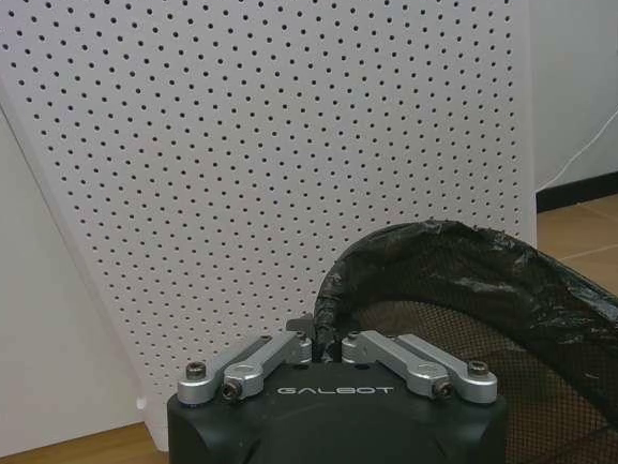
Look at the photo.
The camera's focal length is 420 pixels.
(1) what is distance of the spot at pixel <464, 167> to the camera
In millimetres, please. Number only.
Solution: 464
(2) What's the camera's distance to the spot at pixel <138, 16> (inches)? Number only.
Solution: 14.8
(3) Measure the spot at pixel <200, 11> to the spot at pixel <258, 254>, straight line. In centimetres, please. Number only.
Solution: 24.8
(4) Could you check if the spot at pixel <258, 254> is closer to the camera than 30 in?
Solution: Yes
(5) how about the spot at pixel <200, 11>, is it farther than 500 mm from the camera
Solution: No
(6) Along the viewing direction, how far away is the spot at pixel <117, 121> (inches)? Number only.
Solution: 15.9
